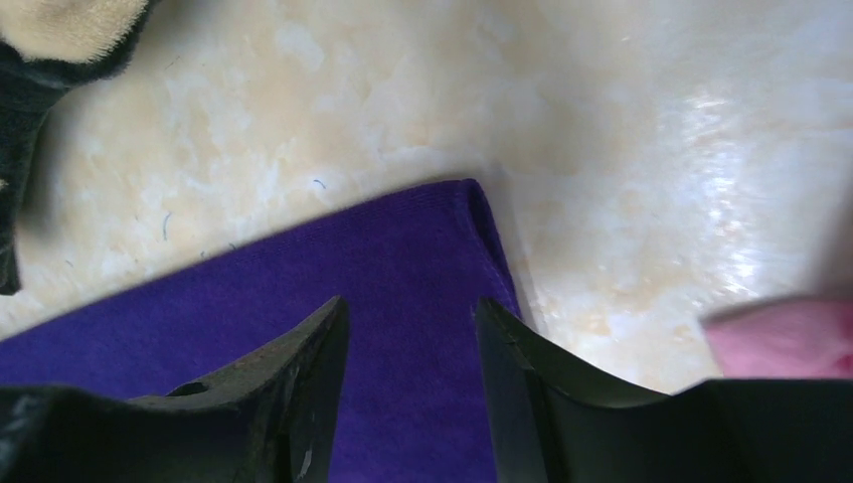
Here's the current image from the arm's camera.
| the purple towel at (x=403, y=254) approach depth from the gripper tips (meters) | 0.038 |
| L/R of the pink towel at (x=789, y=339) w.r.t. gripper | right |
